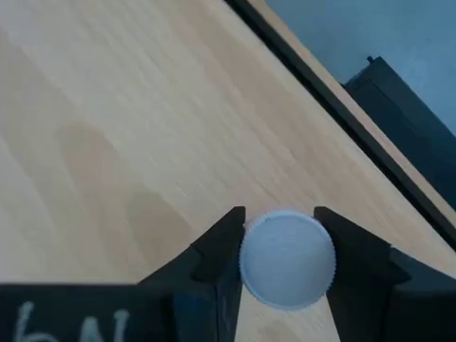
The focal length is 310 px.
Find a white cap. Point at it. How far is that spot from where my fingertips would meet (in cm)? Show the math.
Where the fingertips would meet: at (279, 222), depth ≈ 10.9 cm
White cap: at (286, 253), depth ≈ 8.5 cm
Ahead = object depth - fingertip depth = 8.5 - 10.9 = -2.4 cm
Right of the fingertips ≈ 0.0 cm
Down from the fingertips ≈ 0.4 cm
Distance = √(ahead² + right² + down²) = √((-2.4)² + 0.0² + 0.4²) = 2.4 cm
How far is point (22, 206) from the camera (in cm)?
14.7
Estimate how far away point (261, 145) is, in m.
0.158
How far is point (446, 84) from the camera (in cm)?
111.7
